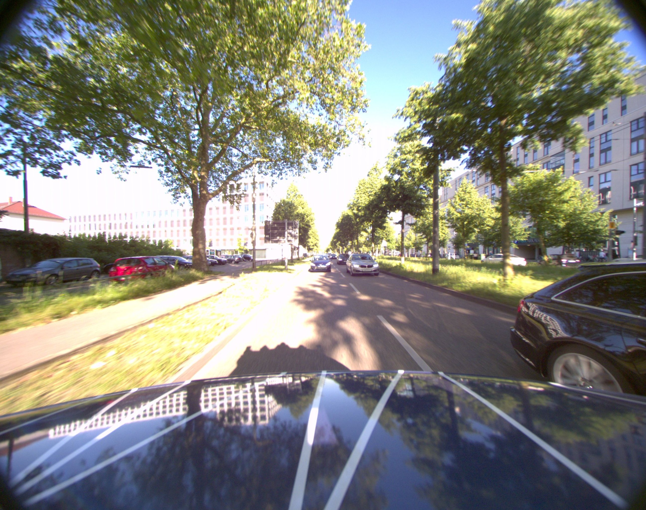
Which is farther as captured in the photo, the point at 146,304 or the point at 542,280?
the point at 146,304

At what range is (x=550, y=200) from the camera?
17.5 meters

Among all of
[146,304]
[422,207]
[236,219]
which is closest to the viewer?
[146,304]

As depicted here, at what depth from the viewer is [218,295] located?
752 centimetres

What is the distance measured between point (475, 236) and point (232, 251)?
66.1 m

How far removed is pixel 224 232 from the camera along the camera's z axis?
73483mm

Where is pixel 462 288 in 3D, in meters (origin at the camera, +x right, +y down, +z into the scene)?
(4.90, 1.08, 8.03)

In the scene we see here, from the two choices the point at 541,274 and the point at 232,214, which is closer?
the point at 541,274

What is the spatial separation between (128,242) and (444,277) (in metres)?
35.0

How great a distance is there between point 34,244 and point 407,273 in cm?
2399

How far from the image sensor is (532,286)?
8.51ft

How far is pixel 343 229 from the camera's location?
128ft

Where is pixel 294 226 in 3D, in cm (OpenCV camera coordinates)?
(-268, -277, 2064)

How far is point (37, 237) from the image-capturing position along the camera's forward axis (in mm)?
15206

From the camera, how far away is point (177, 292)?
29.0ft

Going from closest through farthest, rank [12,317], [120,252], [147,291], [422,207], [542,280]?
[542,280] → [12,317] → [147,291] → [422,207] → [120,252]

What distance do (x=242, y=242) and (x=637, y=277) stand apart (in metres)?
69.3

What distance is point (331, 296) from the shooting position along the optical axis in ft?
28.3

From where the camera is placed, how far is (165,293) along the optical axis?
8559 millimetres

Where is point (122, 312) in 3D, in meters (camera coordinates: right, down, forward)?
(-5.14, 1.41, 5.80)

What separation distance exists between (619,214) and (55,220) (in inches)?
4824

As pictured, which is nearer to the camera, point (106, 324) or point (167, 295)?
point (106, 324)

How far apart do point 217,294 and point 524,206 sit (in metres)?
22.8
